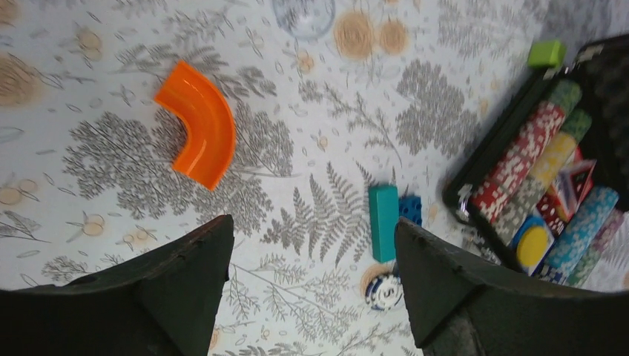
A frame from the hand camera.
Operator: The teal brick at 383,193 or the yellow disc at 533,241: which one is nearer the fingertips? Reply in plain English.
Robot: Go with the teal brick.
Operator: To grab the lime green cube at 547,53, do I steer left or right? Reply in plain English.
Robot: The lime green cube at 547,53? right.
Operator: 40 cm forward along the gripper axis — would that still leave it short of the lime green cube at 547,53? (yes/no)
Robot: no
